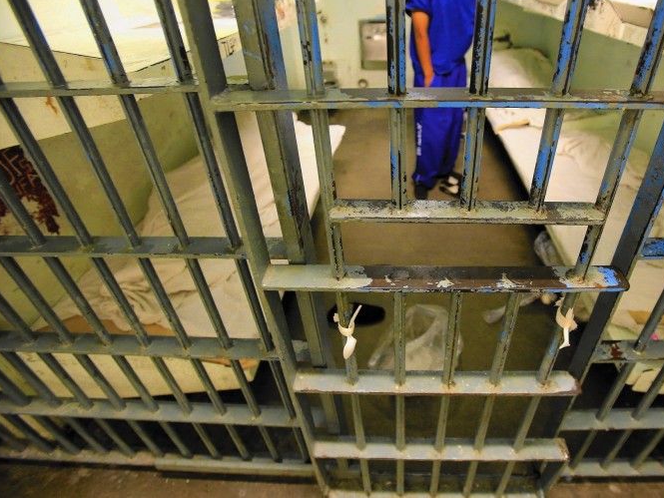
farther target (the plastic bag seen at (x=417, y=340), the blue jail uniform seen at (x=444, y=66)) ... The blue jail uniform
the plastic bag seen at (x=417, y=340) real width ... 34.2 centimeters
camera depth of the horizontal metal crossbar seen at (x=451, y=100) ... 81.9 centimeters
